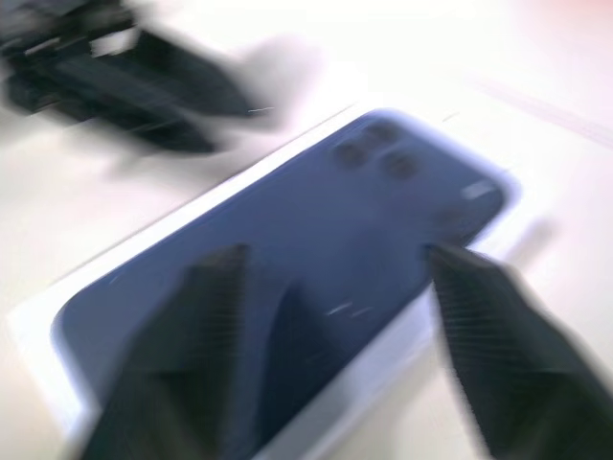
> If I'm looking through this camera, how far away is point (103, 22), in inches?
about 6.0 inches
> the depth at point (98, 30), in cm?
about 15.1 centimetres
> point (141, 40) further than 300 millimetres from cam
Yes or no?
no
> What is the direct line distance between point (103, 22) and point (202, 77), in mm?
about 44 millimetres
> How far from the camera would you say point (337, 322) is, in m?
about 0.105 metres
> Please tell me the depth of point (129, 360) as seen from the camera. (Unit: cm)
about 6.4 centimetres
